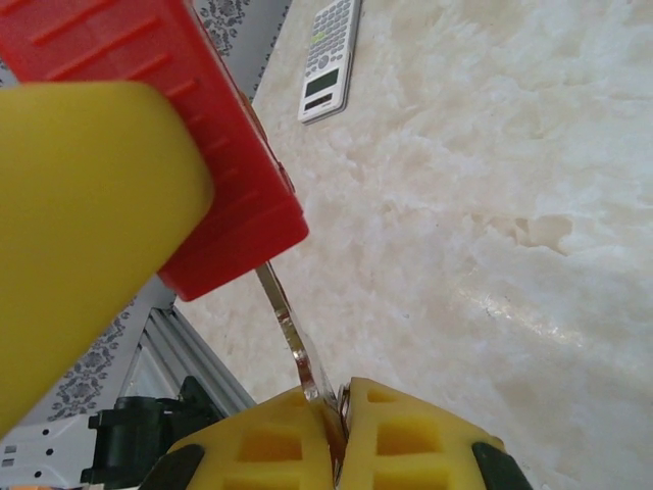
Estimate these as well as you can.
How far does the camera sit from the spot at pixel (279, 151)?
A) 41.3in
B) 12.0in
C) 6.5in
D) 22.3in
D
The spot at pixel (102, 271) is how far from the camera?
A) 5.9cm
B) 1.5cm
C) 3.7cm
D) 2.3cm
C
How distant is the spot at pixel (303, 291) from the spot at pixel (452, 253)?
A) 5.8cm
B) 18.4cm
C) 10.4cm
B
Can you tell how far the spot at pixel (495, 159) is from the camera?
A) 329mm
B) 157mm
A
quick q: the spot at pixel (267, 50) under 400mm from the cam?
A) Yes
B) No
B
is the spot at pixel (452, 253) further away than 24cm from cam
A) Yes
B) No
A
